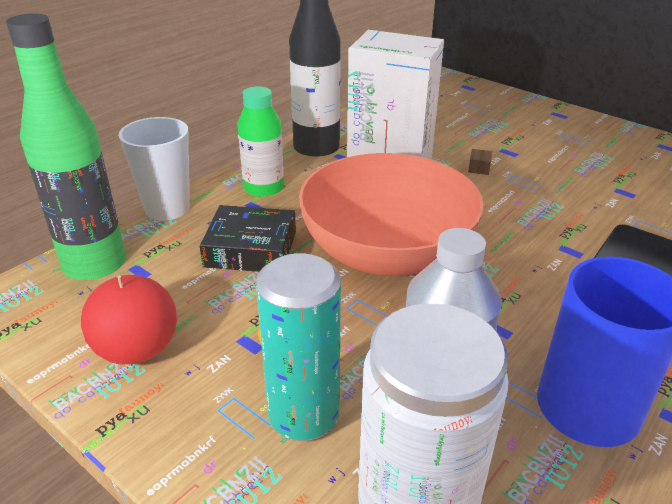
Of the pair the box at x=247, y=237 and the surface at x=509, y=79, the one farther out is the surface at x=509, y=79.
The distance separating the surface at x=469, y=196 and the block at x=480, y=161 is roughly 144 mm.
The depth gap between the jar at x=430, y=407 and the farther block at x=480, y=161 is 451 mm.
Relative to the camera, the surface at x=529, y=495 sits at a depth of 428 mm.
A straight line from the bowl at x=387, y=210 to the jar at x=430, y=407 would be 394 mm long.
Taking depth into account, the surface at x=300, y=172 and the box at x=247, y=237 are 182 mm apart.
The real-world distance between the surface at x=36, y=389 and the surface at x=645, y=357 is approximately 441 mm.
